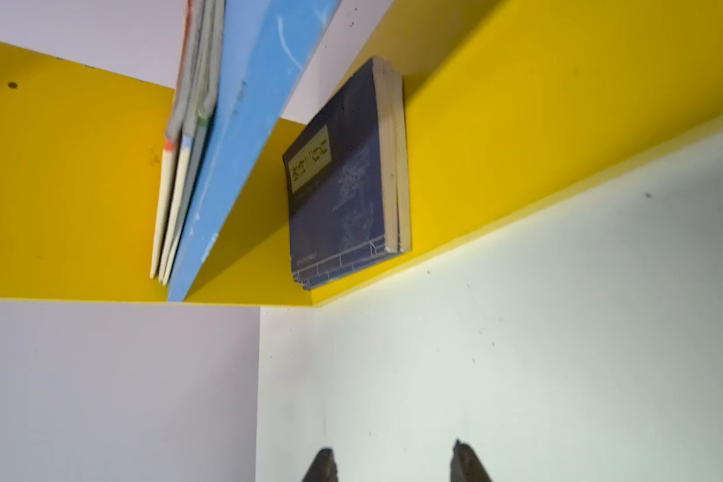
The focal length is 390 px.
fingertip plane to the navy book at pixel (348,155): 24 cm.
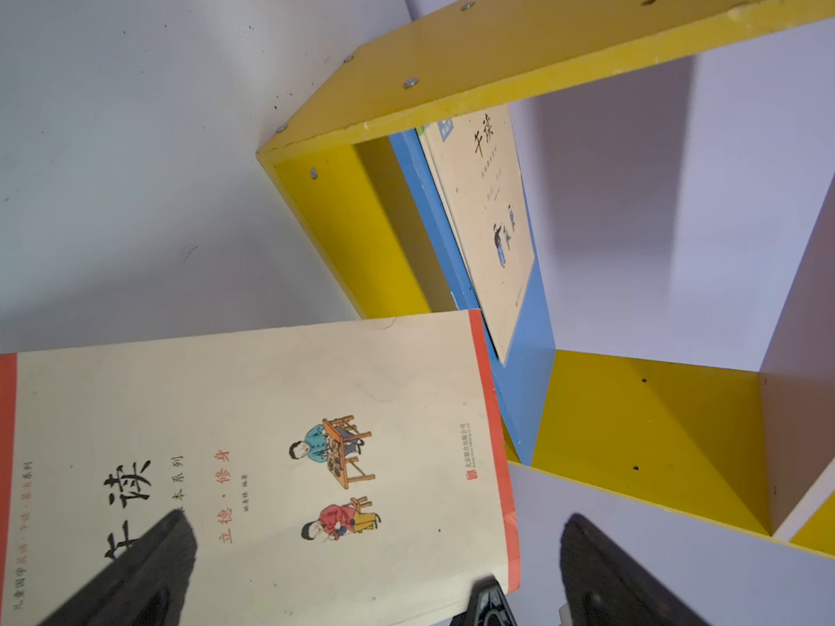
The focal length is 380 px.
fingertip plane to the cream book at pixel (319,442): 9 cm.
